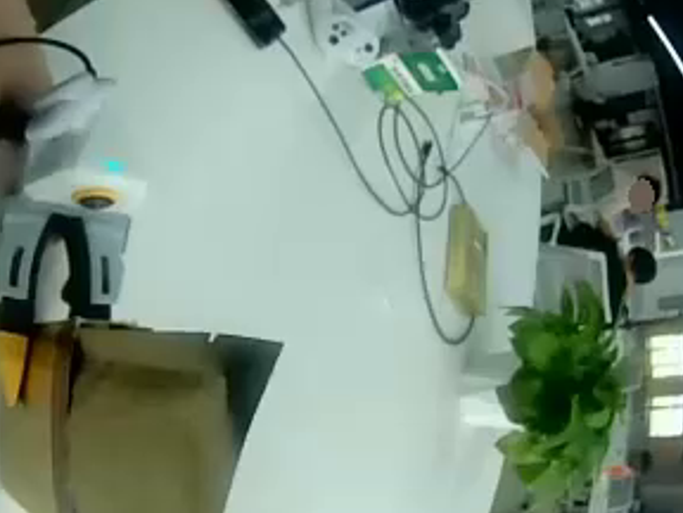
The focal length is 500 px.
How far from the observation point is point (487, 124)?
4.077ft

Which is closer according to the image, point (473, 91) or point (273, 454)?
point (273, 454)

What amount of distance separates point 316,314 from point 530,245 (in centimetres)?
107.7

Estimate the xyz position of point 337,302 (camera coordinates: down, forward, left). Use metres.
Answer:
(0.059, 0.643, 0.004)

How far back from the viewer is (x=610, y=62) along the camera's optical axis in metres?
5.199

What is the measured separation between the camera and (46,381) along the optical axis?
0.241 m

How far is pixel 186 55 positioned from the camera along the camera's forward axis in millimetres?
500

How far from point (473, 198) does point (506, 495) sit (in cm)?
300.6

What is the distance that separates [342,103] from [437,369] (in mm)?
464

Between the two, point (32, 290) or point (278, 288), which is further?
point (278, 288)

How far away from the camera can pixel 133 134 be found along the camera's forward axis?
43.3 centimetres

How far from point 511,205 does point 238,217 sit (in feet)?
3.380

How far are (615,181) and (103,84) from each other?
14.661ft

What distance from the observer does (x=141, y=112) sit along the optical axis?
44.3 cm

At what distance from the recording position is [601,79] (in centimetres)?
535.6

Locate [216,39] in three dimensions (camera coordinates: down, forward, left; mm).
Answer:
(-259, 544, 135)

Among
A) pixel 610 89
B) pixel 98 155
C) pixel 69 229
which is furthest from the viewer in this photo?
pixel 610 89

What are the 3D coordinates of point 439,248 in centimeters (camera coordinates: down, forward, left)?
(-1.7, 91.4, -18.2)

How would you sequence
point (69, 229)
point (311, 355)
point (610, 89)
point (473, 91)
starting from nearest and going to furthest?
point (69, 229), point (311, 355), point (473, 91), point (610, 89)

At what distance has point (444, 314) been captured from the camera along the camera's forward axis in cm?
88.8

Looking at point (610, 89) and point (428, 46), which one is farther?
point (610, 89)

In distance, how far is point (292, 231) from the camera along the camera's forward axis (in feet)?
1.939

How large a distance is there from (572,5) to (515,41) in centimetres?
402.7
